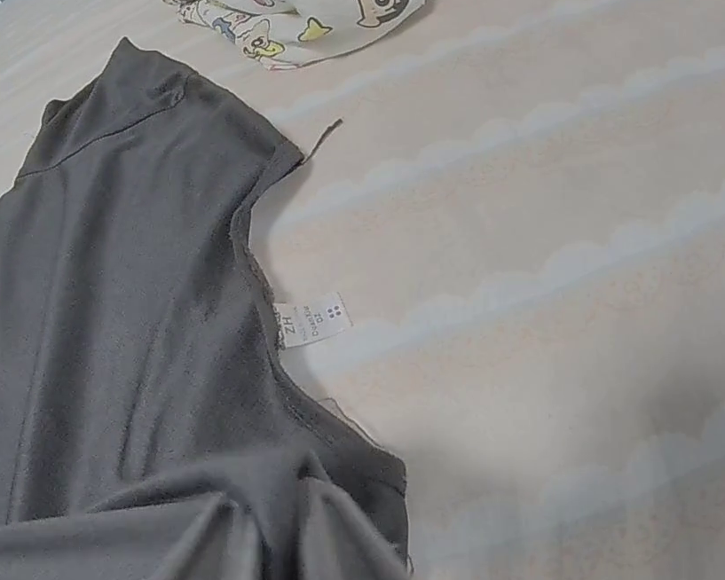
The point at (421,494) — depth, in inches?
Approximately 6.0 inches.
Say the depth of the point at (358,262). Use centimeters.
Roughly 20.3 centimeters from the viewpoint.
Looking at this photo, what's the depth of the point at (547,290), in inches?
Its depth is about 6.9 inches.
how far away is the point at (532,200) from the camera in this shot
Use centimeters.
Depth: 19.5 centimeters.
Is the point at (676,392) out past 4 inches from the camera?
Yes.
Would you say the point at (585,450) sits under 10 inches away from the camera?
Yes.
